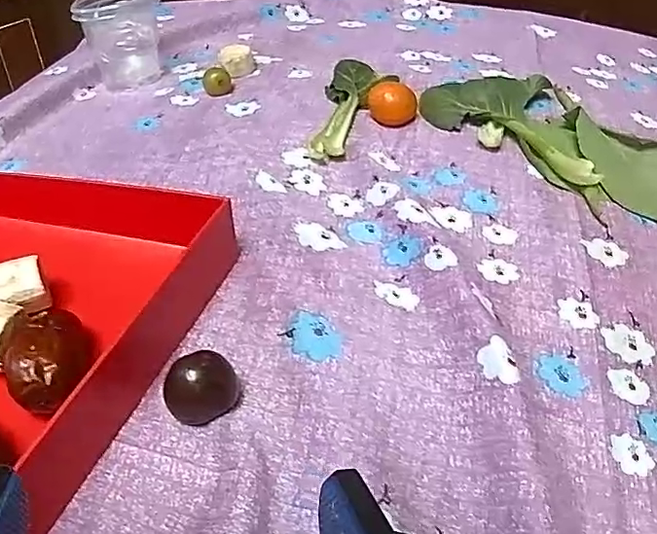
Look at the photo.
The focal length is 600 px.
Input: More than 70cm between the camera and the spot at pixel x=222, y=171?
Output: no
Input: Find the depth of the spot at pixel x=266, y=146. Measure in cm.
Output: Looks like 38.0cm.
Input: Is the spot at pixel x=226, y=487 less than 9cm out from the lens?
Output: no
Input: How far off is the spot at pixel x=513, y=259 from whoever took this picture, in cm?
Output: I'd estimate 29.2cm.
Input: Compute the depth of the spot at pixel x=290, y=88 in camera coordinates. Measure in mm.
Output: Depth: 461mm.
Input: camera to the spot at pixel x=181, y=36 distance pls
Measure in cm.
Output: About 56.6cm.
